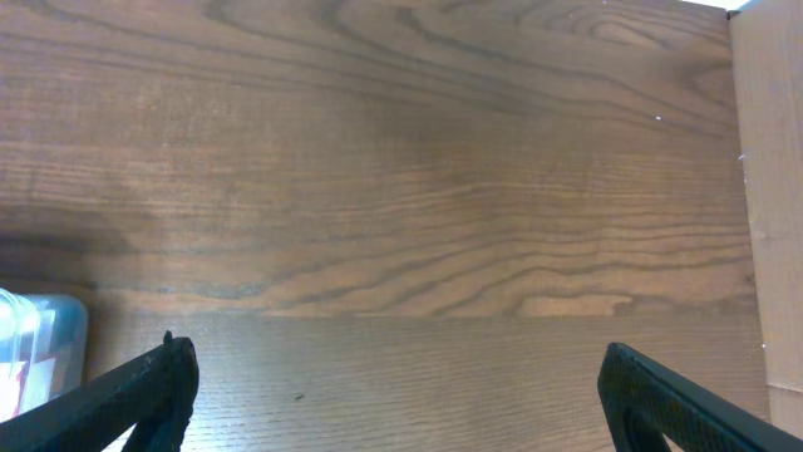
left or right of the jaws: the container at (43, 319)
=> Should be left.
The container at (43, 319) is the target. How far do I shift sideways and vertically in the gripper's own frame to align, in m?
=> Go 0.215 m to the left and 0.082 m down.
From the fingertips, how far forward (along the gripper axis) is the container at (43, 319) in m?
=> 0.124 m more.
